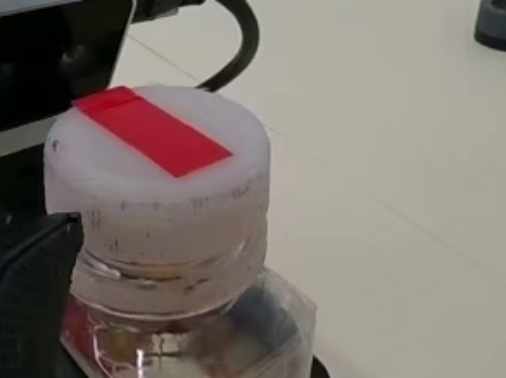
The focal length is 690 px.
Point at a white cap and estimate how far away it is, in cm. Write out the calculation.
Location: (197, 221)
Opposite edges: (47, 200), (268, 200)
Size in pixels = 268 - 47 = 221 px
Physical size ≈ 4.0 cm
Depth = focal length · physical size / size in pixels = 690 · 4.0 / 221 = 12.5 cm
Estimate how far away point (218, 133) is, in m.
0.13
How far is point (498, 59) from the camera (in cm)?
59.4
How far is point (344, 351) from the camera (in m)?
0.31
